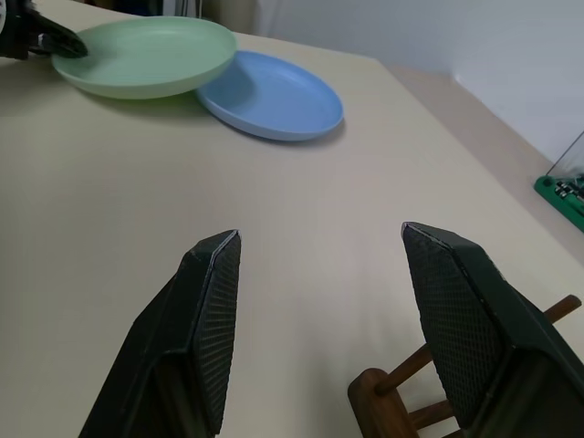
- What's the range from the camera to the surface at (528, 192)?
- ~50.2 cm
- What's the range from the camera to the surface at (427, 293)?
- ~8.5 cm
- What's the range from the camera to the surface at (373, 370)?
- ~22.5 cm
- What's the range from the camera to the surface at (113, 124)?
- ~34.0 cm
- What's the range from the camera to the surface at (502, 178)?
- ~51.0 cm
- What's the range from the camera to the surface at (307, 420)?
- ~20.5 cm
- How far does the surface at (373, 370) sit from the surface at (113, 124)?
- ~30.9 cm
- Determine whether the surface at (192, 365) is located at a distance greater than 3 cm from the camera. Yes or no?
- Yes
